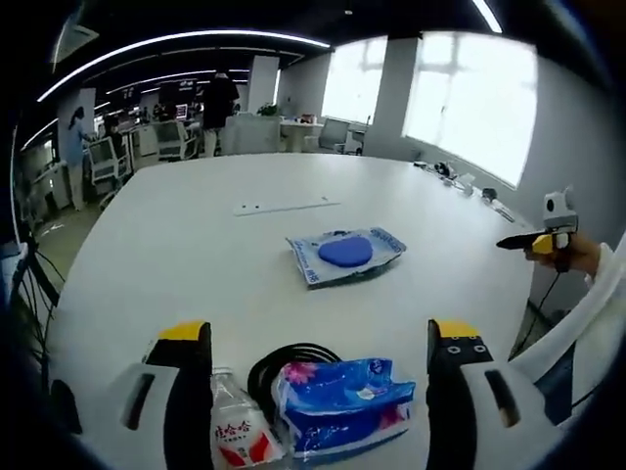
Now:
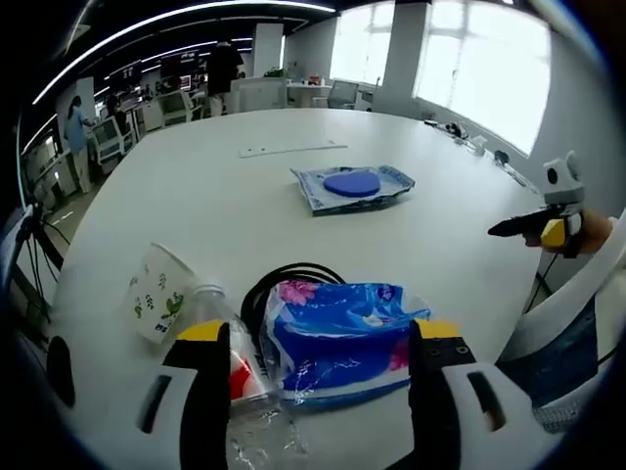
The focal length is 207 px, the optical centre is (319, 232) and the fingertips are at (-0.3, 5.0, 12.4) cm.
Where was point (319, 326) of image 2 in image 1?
[322, 405]
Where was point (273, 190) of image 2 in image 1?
[267, 257]
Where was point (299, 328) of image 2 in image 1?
[307, 410]
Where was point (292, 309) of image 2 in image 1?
[298, 391]
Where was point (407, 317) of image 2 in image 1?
[395, 387]
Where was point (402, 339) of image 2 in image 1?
[390, 407]
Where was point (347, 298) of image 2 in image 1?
[343, 375]
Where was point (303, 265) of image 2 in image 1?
[301, 345]
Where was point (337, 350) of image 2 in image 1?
[337, 421]
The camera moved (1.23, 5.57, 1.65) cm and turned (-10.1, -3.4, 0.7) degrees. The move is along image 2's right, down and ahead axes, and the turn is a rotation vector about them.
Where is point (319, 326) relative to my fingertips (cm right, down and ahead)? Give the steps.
Match in image 1: (322, 405)
Lens distortion: too large to triangulate
Estimated depth: about 13.8 cm
Right of the camera: about 0.0 cm
Down from the camera: about 6.7 cm
From the fingertips = (right, down, depth) - fingertips = (0.0, 6.7, 13.8) - (-0.3, 5.0, 12.4) = (0.3, 1.7, 1.4) cm
Between the fingers? maybe
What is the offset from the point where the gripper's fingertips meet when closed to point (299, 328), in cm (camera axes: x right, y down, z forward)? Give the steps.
Match in image 1: (307, 410)
Lens distortion: too large to triangulate
Estimated depth: about 12.9 cm
Right of the camera: about -1.3 cm
Down from the camera: about 6.5 cm
From the fingertips = (right, down, depth) - fingertips = (-1.3, 6.5, 12.9) - (-0.3, 5.0, 12.4) = (-1.0, 1.5, 0.5) cm
Between the fingers? maybe
